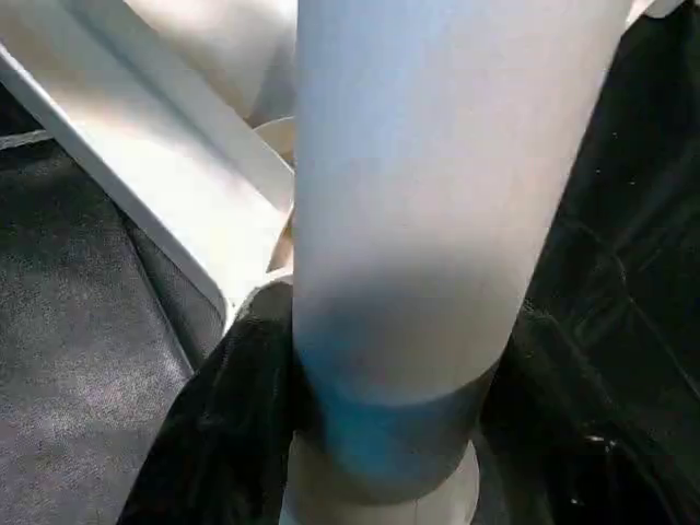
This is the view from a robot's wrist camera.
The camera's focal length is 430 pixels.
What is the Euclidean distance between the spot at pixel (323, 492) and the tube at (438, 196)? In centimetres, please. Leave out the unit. 6.5
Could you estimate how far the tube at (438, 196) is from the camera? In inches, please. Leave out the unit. 2.1
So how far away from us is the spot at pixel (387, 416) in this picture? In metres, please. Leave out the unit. 0.072
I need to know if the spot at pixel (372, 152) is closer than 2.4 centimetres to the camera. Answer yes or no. No.
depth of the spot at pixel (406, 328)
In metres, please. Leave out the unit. 0.063
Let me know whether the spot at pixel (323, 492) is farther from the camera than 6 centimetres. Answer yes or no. Yes.
